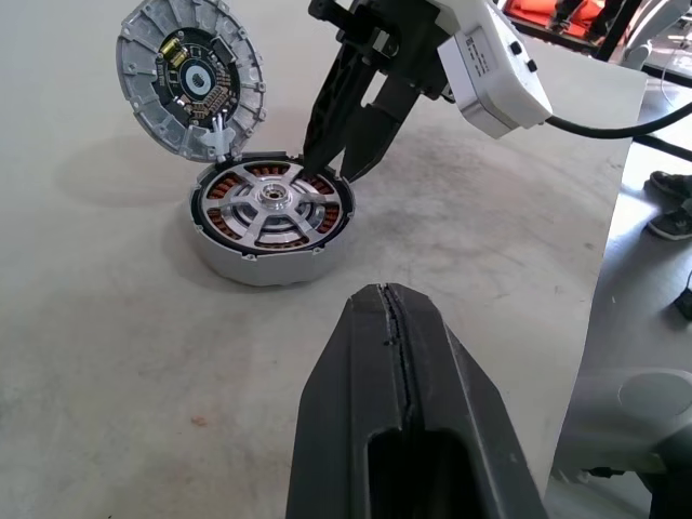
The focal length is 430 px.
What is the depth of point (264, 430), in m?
0.179
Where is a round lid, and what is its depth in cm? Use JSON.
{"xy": [190, 76], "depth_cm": 22.1}
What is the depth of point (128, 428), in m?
0.172
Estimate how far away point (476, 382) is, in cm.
6.6
